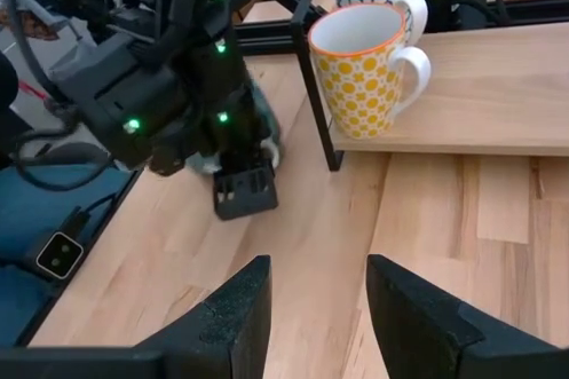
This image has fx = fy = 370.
To find the white handle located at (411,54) in a copy of this photo rotated 180 degrees, should you look on the right or left?
Answer: left
Say the white handle is blown leftward. Does it drift toward the edge or the middle of the image?
Answer: the middle
